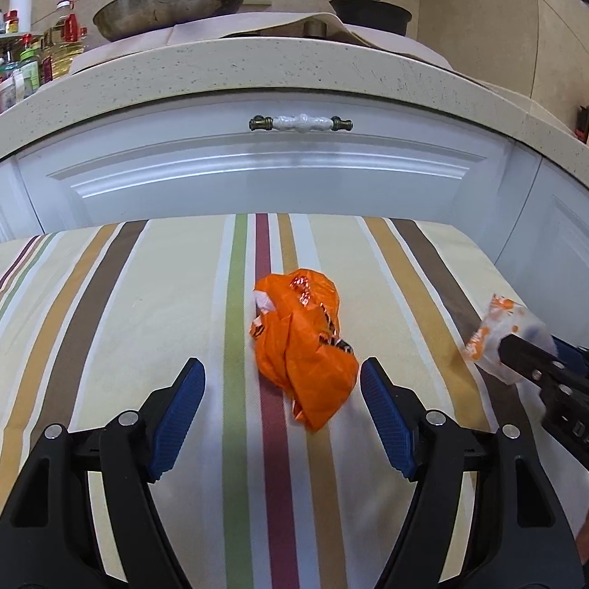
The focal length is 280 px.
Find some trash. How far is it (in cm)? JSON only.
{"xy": [505, 317], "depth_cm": 13.0}
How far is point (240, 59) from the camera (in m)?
0.20
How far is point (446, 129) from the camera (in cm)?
30.3
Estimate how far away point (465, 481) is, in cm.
9.9
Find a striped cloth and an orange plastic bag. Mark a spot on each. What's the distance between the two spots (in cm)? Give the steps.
Striped cloth: at (65, 328), depth ≈ 16.2 cm
Orange plastic bag: at (301, 352), depth ≈ 11.3 cm
Offset across the image ≈ 17.3 cm
Depth offset = 16.2 − 11.3 = 4.9 cm
Straight-line distance = √(offset across the image² + depth offset²) = √(17.3² + 4.9²) = 18.0 cm
